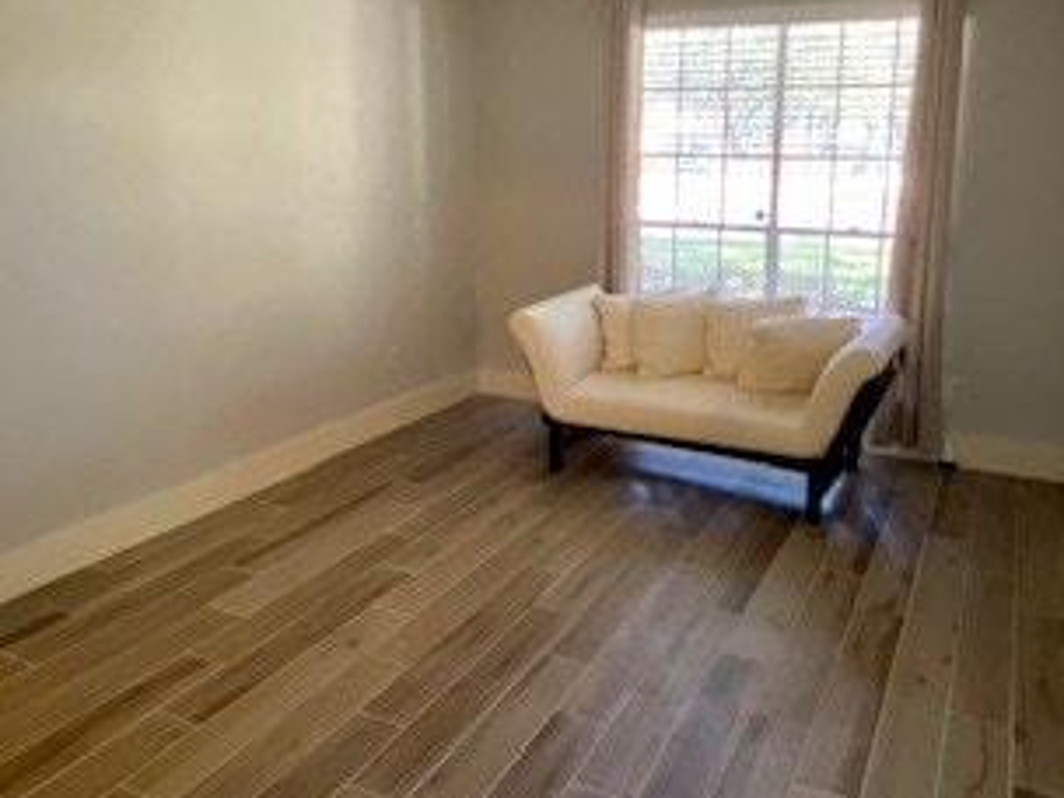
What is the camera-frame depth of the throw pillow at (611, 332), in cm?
412.5
